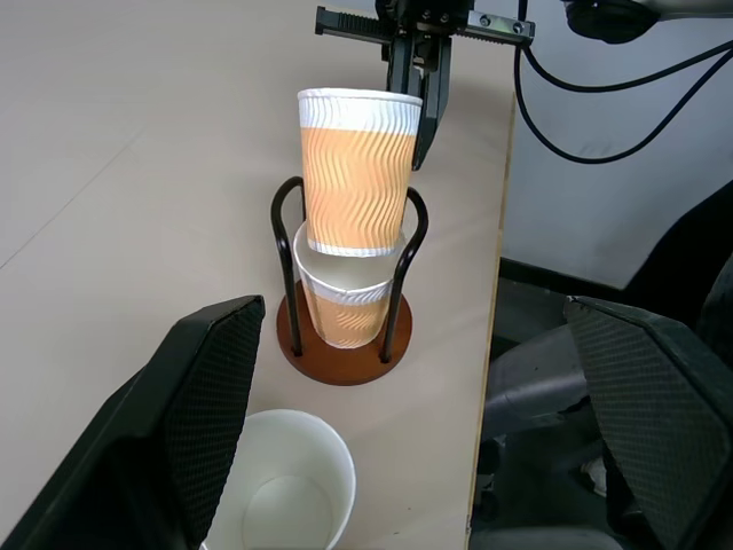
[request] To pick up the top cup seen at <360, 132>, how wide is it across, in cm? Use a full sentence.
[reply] Measured across, the top cup seen at <360, 132> comes to 5.4 cm.
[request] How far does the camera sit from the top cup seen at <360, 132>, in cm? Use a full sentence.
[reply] The depth of the top cup seen at <360, 132> is 20.8 cm.
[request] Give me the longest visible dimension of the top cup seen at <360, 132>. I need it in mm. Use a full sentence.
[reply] The longest side of the top cup seen at <360, 132> is approximately 82 mm.
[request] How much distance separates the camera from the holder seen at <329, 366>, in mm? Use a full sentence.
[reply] The distance from the camera to the holder seen at <329, 366> is 324 mm.
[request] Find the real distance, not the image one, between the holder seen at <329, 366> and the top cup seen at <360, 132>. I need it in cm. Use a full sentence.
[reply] Measured point to point, the holder seen at <329, 366> and the top cup seen at <360, 132> are 17.6 cm apart.
